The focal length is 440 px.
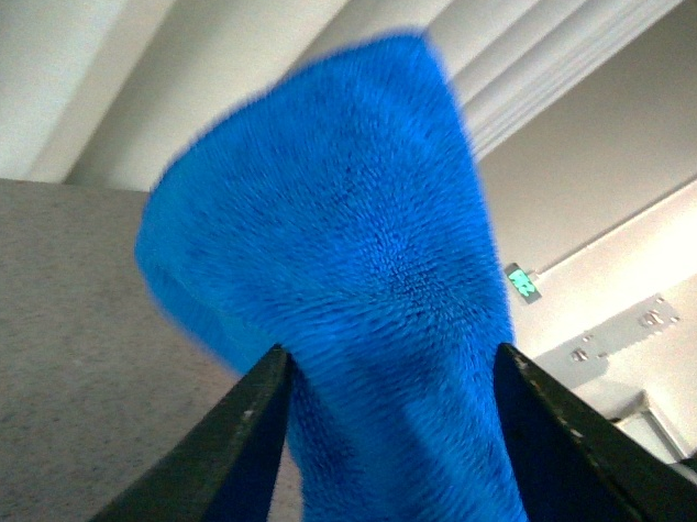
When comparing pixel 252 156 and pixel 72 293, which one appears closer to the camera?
pixel 252 156

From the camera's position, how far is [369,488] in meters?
0.100

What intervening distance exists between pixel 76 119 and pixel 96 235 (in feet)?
0.404

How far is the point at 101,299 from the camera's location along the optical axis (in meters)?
0.433

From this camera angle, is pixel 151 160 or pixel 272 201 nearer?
pixel 272 201

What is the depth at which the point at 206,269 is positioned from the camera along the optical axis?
11.5 cm

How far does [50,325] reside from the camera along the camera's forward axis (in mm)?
379

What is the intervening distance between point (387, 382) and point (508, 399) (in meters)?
0.026

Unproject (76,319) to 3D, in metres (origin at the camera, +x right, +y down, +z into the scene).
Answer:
(-0.251, 0.054, 0.400)

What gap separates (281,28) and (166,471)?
487 mm

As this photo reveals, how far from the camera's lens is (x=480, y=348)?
107mm

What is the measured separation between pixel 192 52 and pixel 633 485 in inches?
19.83

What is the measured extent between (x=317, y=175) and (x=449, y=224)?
37 mm

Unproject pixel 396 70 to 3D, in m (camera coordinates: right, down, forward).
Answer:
(0.014, -0.055, 0.127)

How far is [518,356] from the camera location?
3.60 inches

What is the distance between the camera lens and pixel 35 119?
0.394 meters

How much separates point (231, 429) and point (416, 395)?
0.045 meters

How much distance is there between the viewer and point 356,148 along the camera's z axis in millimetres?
118

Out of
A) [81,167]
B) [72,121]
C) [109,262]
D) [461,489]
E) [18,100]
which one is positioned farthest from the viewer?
[81,167]

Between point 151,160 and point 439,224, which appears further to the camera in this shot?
point 151,160

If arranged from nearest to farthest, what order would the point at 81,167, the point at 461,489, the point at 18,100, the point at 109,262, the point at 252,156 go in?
1. the point at 461,489
2. the point at 252,156
3. the point at 18,100
4. the point at 109,262
5. the point at 81,167

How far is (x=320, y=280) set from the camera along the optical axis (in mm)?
106

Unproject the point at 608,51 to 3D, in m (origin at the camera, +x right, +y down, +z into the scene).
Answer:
(0.549, -0.443, 0.923)
